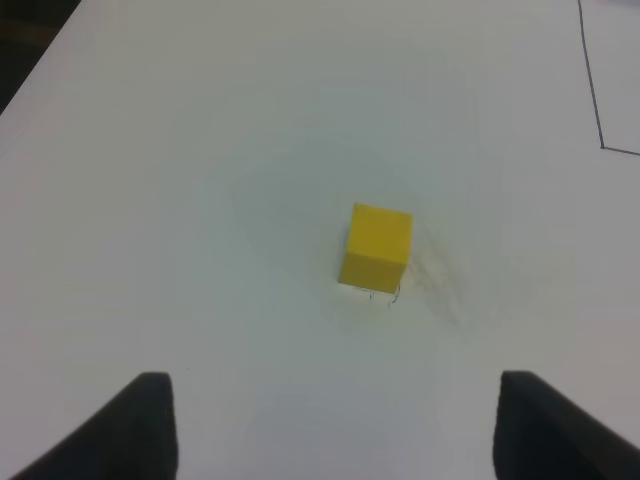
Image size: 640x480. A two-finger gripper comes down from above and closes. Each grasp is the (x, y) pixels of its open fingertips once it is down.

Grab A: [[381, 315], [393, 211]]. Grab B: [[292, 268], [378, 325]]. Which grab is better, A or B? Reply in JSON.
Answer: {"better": "A", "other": "slips"}

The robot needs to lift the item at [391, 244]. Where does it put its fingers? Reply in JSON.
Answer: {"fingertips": [[326, 246], [417, 267]]}

